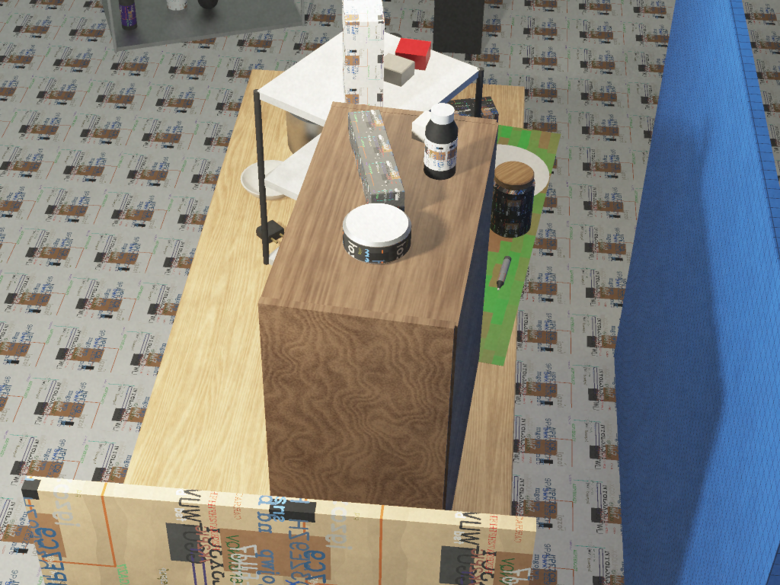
Okay, the jar at 513,199 versus the box at 375,159: which one's closer to the camera?
Options: the box | the jar
Answer: the box
Depth-wise, the can at 376,233 or the surface at 547,275: which comes first?
Options: the can at 376,233 | the surface at 547,275
Answer: the can at 376,233
the depth at the plug at 273,231?
Options: 1.28 metres | 2.42 metres
Answer: 2.42 metres
Estimate depth: the surface at 318,445.
Options: 1.77 metres | 0.60 metres | 1.03 metres
Answer: 1.77 metres
I'd like the distance from the camera to the surface at 395,435.
Options: 2.71 metres | 4.26 metres | 1.73 metres
Answer: 1.73 metres
The surface at 163,20 is less than 10 metres from camera, true?
Options: Yes | No
Answer: Yes
Estimate depth: the surface at 126,202.
Options: 2.26 metres | 3.73 metres | 6.14 metres
Answer: 3.73 metres
